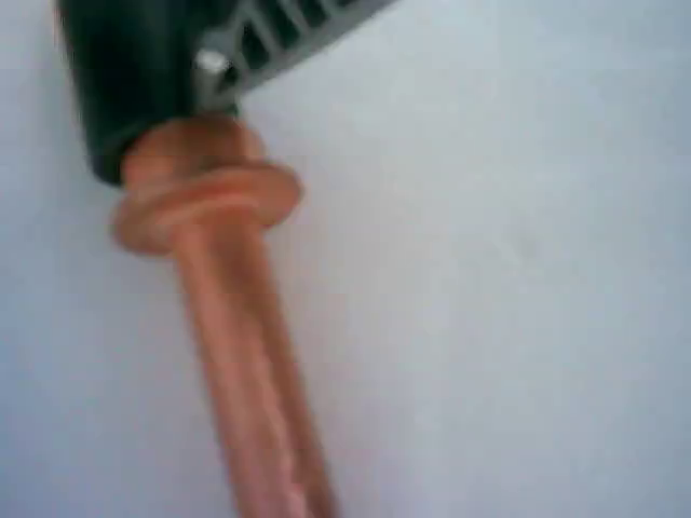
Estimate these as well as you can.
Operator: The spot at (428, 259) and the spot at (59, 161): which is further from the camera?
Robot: The spot at (428, 259), I'd say.
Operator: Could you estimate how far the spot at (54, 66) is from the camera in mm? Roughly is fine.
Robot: Roughly 120mm from the viewpoint.
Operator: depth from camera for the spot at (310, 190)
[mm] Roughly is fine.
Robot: 147mm.
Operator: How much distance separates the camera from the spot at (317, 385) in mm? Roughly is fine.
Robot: It's about 164mm away.
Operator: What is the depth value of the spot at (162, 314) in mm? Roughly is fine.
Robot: About 143mm.
